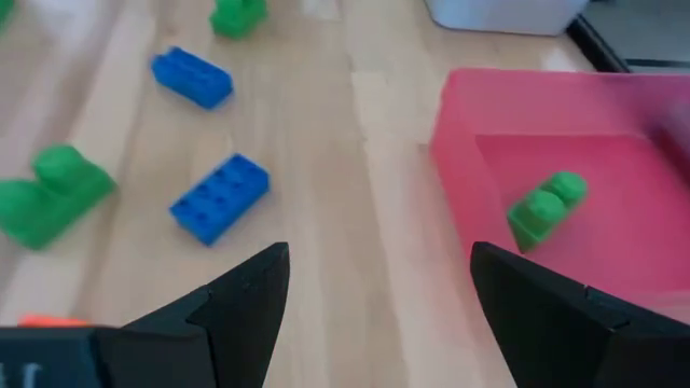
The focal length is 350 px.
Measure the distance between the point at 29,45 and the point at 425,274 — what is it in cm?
39.3

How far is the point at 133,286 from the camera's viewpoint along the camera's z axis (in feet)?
0.689

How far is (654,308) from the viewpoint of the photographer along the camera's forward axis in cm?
24.1

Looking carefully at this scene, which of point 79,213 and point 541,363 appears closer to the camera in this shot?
point 541,363

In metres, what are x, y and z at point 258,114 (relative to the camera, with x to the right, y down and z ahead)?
(-0.075, -0.070, 0.299)

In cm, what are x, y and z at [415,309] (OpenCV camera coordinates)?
(4.5, 7.2, 22.3)

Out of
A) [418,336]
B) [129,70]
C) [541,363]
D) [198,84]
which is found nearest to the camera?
[541,363]

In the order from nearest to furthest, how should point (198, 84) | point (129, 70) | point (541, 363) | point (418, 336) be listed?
point (541, 363) < point (418, 336) < point (198, 84) < point (129, 70)

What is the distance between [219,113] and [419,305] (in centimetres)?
22.0

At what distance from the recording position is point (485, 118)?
0.985ft

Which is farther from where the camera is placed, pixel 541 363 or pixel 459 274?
pixel 459 274

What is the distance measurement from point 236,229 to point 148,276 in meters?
0.060

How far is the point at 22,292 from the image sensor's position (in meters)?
0.201

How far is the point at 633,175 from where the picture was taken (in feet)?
1.033

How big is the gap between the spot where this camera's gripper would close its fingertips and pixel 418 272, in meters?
0.139

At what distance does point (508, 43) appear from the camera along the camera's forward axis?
40.9cm

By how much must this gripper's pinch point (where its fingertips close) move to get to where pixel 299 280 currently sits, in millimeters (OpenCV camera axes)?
(-40, 36, 116)

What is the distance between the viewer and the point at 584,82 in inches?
11.11

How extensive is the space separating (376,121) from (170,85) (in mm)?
180

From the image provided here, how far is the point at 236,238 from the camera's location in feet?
0.772

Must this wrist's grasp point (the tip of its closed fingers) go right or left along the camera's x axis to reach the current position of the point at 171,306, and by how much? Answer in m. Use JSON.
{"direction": "left", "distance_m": 0.043}

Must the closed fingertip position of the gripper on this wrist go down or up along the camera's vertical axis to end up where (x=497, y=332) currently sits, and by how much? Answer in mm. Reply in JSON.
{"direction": "down", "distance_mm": 17}

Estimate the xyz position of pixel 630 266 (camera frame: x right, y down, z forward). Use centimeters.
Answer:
(21.4, 5.3, 26.0)

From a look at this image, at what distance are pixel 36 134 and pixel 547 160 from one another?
1.366ft

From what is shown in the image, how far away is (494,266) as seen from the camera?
92 mm

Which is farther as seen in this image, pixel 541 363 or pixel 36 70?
pixel 36 70

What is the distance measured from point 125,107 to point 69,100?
0.145 feet
